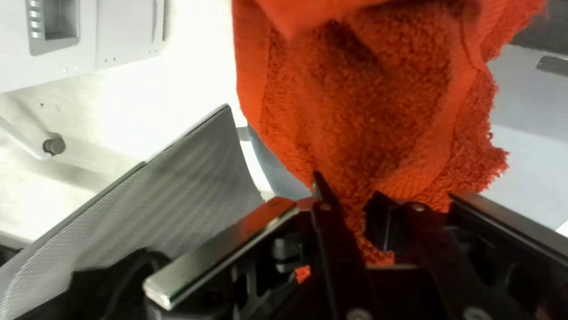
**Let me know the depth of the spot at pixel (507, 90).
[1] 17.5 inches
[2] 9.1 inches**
1

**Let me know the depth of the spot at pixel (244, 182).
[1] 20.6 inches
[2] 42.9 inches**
1

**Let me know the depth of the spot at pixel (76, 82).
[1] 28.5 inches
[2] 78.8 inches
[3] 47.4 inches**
3

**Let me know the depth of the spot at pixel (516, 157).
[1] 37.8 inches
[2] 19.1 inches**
2

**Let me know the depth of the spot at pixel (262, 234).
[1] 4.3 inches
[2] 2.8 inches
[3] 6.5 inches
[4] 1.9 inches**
1

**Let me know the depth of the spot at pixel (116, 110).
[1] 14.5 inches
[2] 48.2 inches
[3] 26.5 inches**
2

